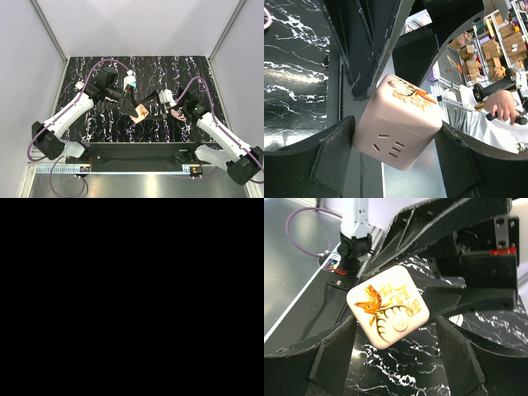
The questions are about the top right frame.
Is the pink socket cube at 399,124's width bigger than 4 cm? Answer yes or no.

Yes

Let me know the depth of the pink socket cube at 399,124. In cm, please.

11.5 cm

